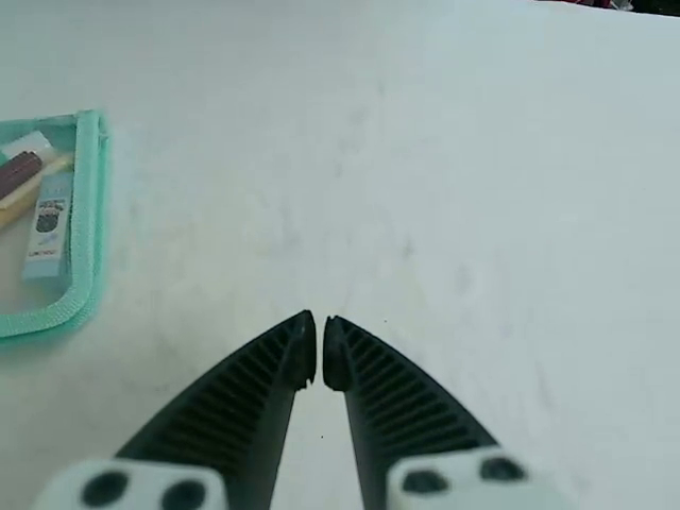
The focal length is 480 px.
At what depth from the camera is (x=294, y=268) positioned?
0.817ft

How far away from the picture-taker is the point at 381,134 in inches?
11.56

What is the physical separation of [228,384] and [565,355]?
184 mm

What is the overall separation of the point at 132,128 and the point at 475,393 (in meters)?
0.243

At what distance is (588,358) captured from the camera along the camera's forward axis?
0.228 metres

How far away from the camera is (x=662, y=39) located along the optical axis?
1.146ft

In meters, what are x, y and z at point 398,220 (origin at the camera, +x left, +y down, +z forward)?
(-0.036, -0.015, 0.263)

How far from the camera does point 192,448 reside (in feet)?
0.277

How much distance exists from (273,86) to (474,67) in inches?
5.30

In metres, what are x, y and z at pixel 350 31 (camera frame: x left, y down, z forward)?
(-0.011, -0.152, 0.339)

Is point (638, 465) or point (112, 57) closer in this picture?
point (638, 465)

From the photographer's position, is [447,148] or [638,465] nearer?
[638,465]

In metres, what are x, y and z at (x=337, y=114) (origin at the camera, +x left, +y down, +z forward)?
(-0.002, -0.083, 0.301)

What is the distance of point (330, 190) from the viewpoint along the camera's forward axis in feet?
0.893

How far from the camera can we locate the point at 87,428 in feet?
0.677

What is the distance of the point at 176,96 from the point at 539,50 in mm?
246

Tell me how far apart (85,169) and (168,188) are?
0.139 ft

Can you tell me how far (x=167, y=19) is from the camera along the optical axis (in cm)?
33.9

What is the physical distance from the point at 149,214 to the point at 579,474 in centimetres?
24.1

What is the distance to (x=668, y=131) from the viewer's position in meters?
0.304
